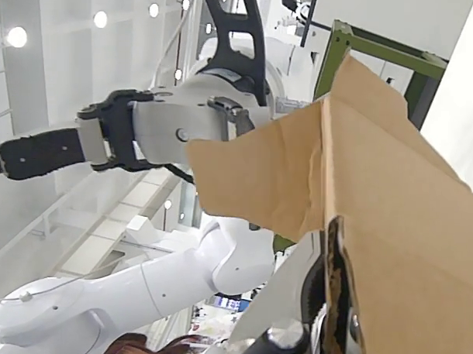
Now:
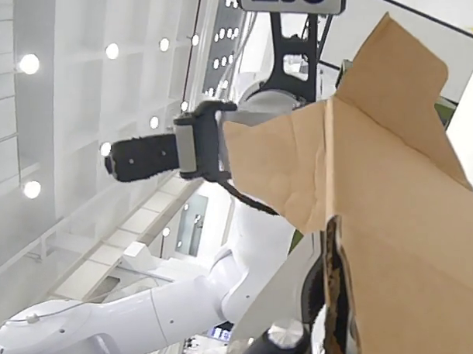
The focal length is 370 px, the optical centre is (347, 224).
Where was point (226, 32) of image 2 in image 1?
out of view
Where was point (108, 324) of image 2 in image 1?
[101, 300]
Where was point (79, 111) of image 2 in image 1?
[71, 84]
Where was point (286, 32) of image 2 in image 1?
moved
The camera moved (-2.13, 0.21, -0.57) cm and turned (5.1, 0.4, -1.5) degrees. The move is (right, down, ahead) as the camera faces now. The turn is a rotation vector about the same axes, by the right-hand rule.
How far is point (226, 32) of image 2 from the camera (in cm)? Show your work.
Match in image 1: out of view, so can't triangulate
Depth: about 641.0 cm
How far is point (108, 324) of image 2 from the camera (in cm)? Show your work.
Match in image 1: (101, 300)
Lens distortion: too large to triangulate
Depth: about 50.1 cm
